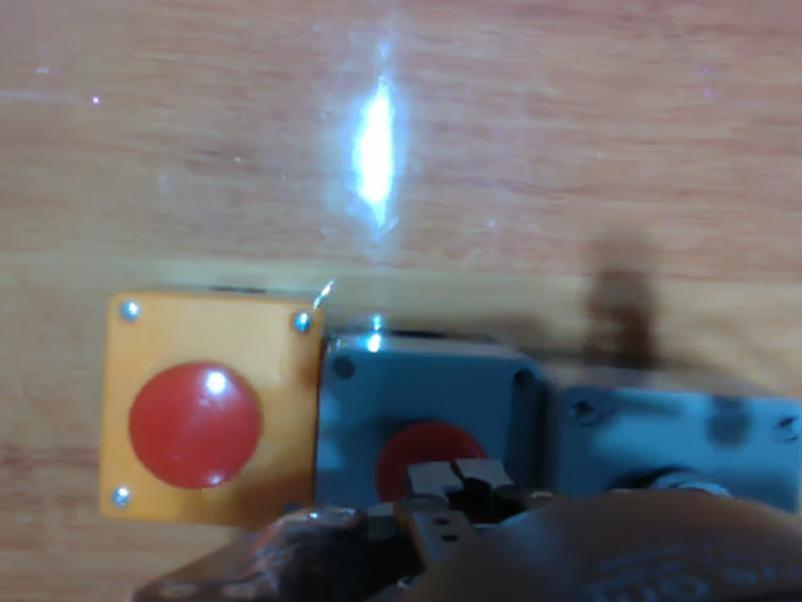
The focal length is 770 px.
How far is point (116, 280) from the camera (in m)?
0.322
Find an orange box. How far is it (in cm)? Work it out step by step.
Position in the image: (214, 353)
Opposite edges: (204, 521), (216, 293)
Span in the image = sqrt((216 - 204)^2 + (521 - 293)^2) = 228 px
Actual span: about 7.7 cm
Depth = focal length * actual span / span in the image = 770 * 7.7 / 228 = 26.0 cm
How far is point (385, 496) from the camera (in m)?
0.231
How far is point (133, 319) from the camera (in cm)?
25.8
